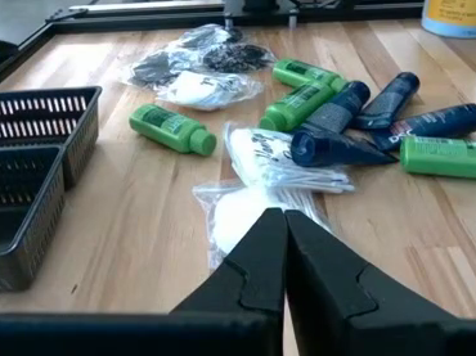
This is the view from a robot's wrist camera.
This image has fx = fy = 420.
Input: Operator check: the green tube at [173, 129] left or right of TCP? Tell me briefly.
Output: Left, no doubt.
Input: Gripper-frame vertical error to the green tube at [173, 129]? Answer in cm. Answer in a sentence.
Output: The up/down move of the end effector in its own frame that lines it up with the green tube at [173, 129] is 5.4 cm down.
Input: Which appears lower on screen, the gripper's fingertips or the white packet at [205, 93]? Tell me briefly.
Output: In the image, the gripper's fingertips appear lower than the white packet at [205, 93].
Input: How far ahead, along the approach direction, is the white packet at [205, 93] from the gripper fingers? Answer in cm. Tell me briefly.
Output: Roughly 37.8 cm ahead of the tips.
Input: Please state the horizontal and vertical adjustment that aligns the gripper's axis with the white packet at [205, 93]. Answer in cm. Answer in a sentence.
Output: Move the gripper 5.5 cm to the left and 3.3 cm down.
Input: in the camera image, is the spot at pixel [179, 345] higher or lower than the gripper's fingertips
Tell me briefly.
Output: The spot at pixel [179, 345] is lower in the camera image.
